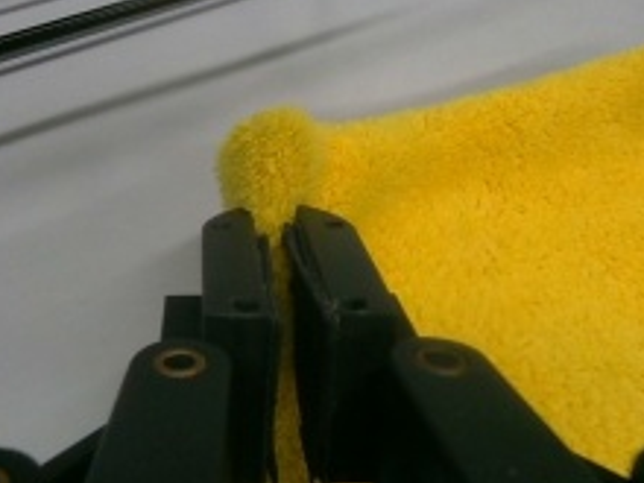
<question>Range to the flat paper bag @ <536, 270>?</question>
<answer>not in this picture</answer>
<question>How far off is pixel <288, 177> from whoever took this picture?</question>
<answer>0.12 m</answer>
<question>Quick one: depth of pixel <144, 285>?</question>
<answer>0.14 m</answer>
